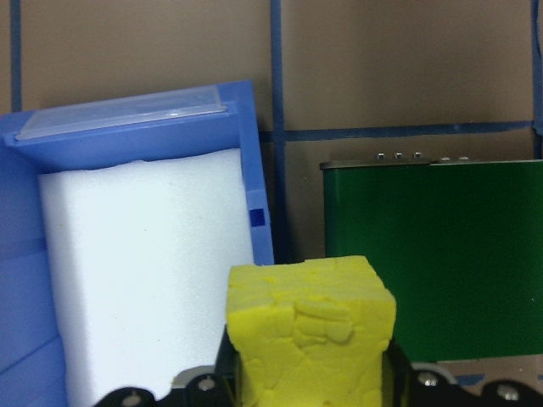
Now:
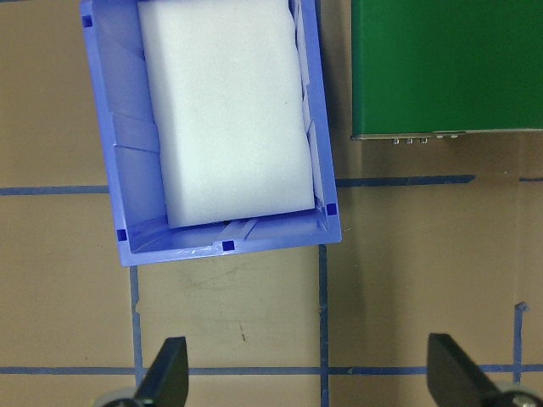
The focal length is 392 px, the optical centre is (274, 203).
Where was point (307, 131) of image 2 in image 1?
hidden
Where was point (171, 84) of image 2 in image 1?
[83, 282]
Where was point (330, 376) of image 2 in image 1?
out of view
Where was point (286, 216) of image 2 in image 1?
out of view
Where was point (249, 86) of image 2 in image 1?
[188, 284]
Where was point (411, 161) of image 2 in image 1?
hidden
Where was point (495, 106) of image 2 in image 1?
[515, 328]
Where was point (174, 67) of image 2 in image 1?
[86, 259]
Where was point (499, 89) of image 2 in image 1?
[518, 306]
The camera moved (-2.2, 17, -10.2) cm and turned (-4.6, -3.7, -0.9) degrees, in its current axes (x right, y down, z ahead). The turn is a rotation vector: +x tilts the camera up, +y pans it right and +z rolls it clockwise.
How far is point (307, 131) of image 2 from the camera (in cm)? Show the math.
In image 1: hidden, so can't triangulate
Depth by eye ≈ 42.6 cm
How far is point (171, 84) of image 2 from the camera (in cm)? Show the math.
In image 1: (83, 282)
Lens distortion: small
Corrected for the turn = (83, 282) rotated by (4.6, 3.7, 0.9) degrees = (115, 245)
Disparity in y = 245 − 84 = 161 px
Pixels from centre = 245 − 203 = 42 px
Depth = (focal length × move down − pixels from centre × move ahead) / disparity = (392 × 17 − 42 × (-10.2)) / 161 = (6664 − (-428.4)) / 161 = 7092.4 / 161 = 44.1 cm
